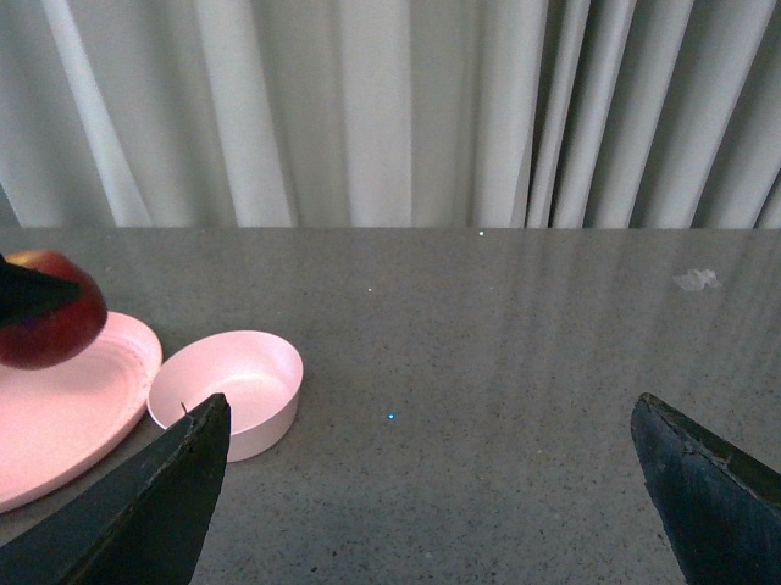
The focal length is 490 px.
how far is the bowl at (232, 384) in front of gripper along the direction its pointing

Roughly 10.2 inches ahead of the tips.

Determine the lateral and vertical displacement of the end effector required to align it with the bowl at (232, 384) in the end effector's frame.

Go 5.9 inches to the left and 8.4 inches down.

